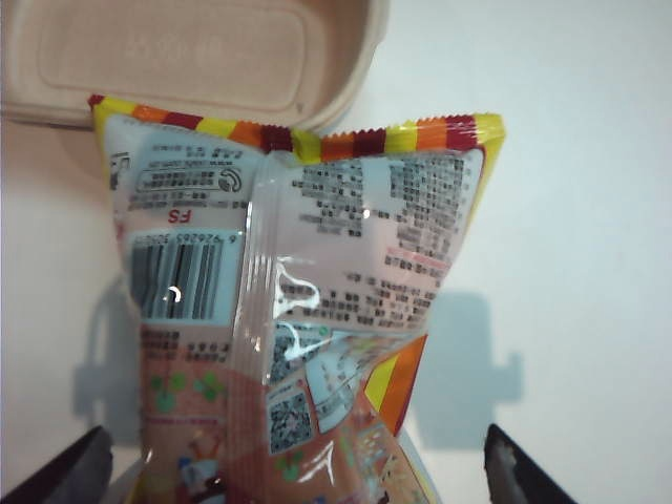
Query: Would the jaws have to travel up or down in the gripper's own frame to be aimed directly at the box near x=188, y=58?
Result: up
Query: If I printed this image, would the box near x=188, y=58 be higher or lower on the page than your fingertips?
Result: higher
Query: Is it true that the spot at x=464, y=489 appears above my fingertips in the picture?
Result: no
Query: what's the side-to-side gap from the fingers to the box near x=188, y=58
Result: left by 66 millimetres
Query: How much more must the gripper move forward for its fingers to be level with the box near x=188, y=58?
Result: 174 millimetres
